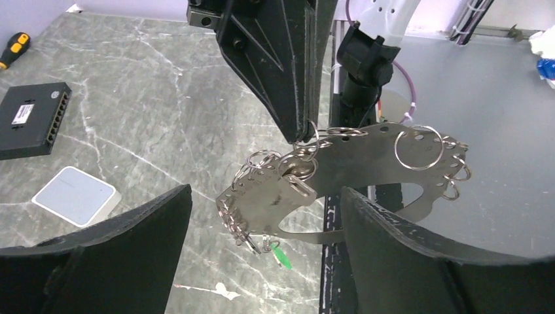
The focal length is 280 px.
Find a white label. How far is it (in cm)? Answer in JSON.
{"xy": [23, 112], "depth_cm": 49.8}
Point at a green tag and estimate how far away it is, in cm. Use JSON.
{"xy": [280, 255], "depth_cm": 38.2}
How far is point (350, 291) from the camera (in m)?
0.36
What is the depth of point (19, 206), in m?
0.42
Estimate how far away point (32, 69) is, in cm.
60.1
